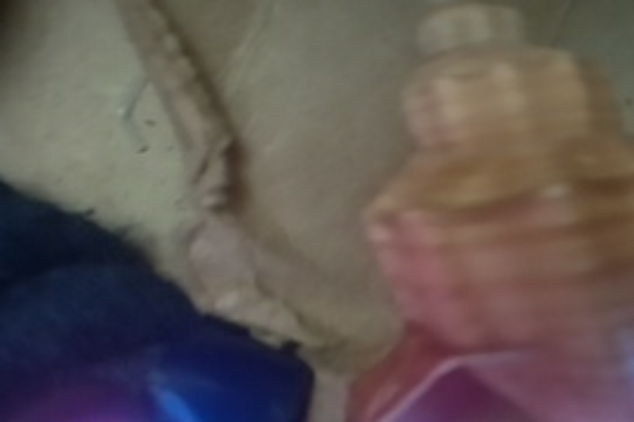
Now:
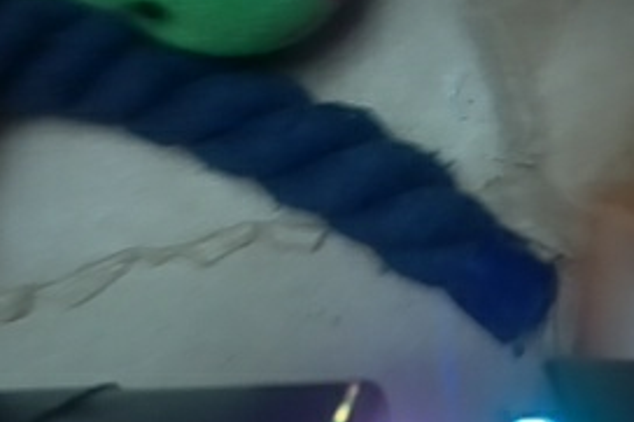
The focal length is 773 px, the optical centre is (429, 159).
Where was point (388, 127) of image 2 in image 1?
[17, 177]
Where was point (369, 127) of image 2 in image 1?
out of view
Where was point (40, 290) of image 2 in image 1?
out of view
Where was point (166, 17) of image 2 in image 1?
out of view
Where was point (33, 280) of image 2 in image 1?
out of view
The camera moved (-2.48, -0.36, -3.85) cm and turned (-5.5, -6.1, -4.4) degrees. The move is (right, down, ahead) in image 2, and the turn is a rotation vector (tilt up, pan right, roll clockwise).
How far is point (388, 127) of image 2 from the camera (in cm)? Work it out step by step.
Match in image 1: (17, 177)
Lens distortion: too large to triangulate
Estimated depth ≈ 11.6 cm
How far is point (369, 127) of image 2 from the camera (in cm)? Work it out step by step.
Match in image 1: out of view, so can't triangulate
Estimated depth ≈ 11.0 cm
